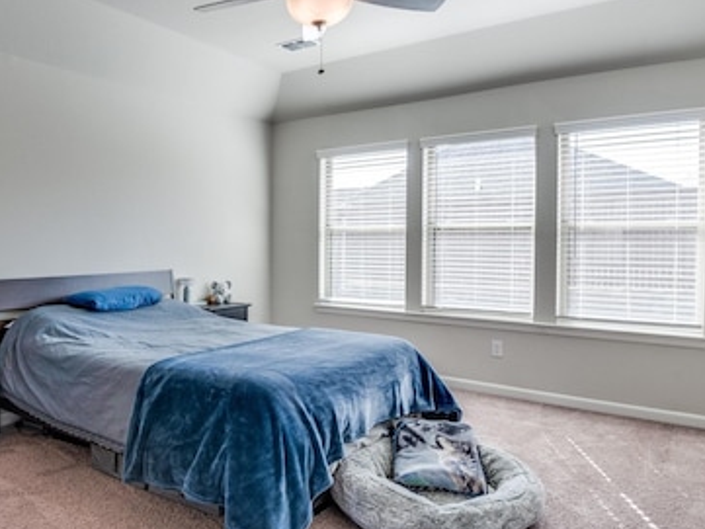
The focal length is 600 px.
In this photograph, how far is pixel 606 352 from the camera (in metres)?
4.74

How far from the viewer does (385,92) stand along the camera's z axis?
212 inches

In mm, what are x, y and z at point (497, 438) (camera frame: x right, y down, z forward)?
(877, 1100, 4040)

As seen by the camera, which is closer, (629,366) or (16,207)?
(16,207)

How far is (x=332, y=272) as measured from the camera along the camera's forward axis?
5984mm

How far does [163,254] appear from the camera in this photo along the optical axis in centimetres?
495

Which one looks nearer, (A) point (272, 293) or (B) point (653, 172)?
(B) point (653, 172)

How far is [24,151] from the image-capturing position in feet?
12.5

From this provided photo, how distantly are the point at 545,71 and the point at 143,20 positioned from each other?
2993 millimetres

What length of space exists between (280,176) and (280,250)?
0.77 meters

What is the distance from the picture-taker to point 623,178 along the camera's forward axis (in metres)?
4.68

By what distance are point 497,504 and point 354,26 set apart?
325 centimetres

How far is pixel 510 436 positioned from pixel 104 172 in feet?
11.3

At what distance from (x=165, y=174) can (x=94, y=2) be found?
1614 mm

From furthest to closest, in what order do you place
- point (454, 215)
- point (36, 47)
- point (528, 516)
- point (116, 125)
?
point (454, 215) → point (116, 125) → point (36, 47) → point (528, 516)

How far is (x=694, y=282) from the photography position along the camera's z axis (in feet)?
14.9

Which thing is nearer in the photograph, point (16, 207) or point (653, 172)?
point (16, 207)

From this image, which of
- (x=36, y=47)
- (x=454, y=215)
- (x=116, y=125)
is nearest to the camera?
(x=36, y=47)

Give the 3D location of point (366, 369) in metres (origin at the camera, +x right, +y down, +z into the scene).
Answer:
(0.05, 0.52, 3.04)

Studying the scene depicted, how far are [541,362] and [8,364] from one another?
12.7 ft

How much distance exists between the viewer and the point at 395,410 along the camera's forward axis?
324 centimetres

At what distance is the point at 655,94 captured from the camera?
14.9 feet

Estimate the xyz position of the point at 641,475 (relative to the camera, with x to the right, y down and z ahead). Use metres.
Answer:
(1.50, 1.12, 3.55)
